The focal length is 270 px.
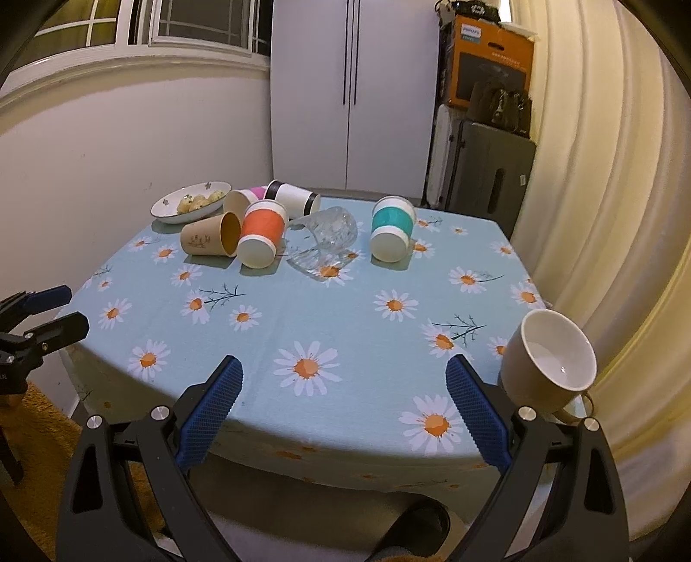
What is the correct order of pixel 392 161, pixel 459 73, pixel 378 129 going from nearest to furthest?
pixel 459 73 < pixel 378 129 < pixel 392 161

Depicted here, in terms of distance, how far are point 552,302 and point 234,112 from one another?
1.79 meters

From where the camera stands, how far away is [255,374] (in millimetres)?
241

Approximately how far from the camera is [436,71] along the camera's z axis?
3.580 feet

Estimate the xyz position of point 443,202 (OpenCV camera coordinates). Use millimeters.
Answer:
(542, -453, 1298)

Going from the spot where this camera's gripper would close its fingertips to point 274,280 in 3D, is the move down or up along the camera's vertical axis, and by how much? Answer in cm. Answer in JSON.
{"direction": "up", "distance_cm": 4.5}

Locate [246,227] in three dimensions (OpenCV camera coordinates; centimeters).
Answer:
(-13.8, -8.6, 35.8)

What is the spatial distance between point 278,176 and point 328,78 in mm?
763

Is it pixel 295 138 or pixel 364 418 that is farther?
pixel 295 138

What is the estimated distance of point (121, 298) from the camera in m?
0.31

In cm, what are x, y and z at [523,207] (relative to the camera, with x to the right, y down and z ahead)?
(86.9, -38.3, 101.4)

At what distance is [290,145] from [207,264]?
147.0cm

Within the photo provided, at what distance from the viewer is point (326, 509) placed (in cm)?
43.4

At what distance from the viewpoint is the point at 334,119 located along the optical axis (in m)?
1.40

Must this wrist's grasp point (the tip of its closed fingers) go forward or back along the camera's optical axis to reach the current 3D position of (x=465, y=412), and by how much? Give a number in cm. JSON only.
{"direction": "back", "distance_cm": 4.3}

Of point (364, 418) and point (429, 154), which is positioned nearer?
point (364, 418)

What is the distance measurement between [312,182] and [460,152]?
1.00 meters

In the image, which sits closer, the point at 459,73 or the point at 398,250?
the point at 398,250

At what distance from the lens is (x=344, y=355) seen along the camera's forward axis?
265 mm

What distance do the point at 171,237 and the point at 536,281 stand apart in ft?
4.47

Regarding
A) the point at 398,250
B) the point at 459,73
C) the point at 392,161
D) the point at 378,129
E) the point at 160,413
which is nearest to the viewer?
the point at 160,413

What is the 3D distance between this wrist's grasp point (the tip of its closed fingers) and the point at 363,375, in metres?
0.13

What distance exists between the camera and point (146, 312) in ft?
0.96

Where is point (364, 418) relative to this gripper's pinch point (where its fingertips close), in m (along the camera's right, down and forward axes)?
(0.018, 0.078, 0.082)

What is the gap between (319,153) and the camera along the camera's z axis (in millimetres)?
1560

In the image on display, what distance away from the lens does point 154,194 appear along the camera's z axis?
74.4cm

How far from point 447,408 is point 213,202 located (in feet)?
1.76
